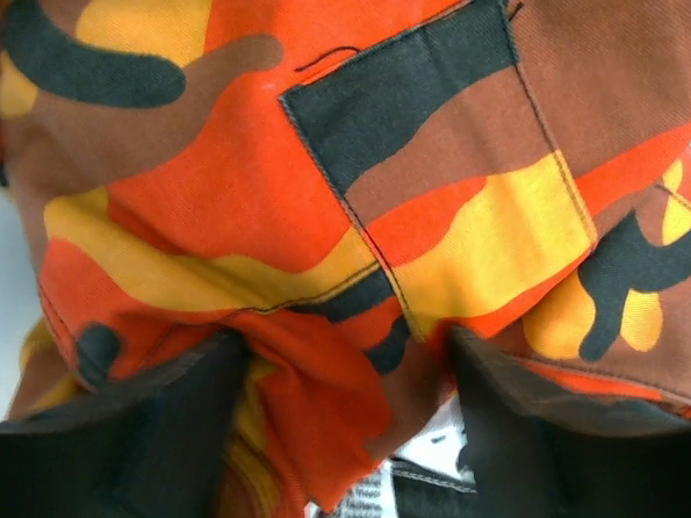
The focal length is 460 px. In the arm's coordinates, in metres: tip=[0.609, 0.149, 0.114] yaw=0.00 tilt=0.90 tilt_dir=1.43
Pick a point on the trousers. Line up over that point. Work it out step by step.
Trousers: at (383, 209)
Going straight down, the gripper lands at: (346, 334)
Error right in the picture ≈ 0.007 m
Error up in the picture ≈ 0.037 m
Picture right, in the arm's axes = (cos(yaw), sin(yaw)) = (cos(0.00), sin(0.00)) = (1.000, 0.000)
Picture up, in the arm's axes = (-sin(yaw), cos(yaw)) = (0.000, 1.000)
Move = error right * picture right + error up * picture up = 0.007 * (1.000, 0.000) + 0.037 * (0.000, 1.000) = (0.007, 0.037) m
Goal = tip + move = (0.609, 0.149) + (0.007, 0.037) = (0.616, 0.186) m
Distance to move = sqrt(0.007^2 + 0.037^2) = 0.038 m
Lined up to begin with (within 0.02 m)? 0.038 >= 0.02, so no
